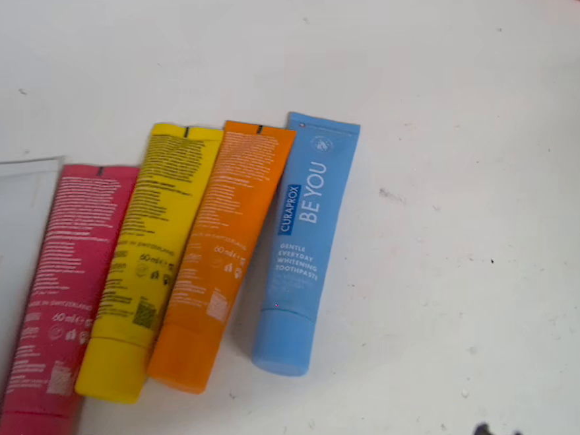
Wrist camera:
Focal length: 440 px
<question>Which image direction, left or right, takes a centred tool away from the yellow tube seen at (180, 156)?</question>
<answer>right</answer>
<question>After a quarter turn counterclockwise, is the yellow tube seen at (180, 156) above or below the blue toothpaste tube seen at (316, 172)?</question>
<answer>below</answer>
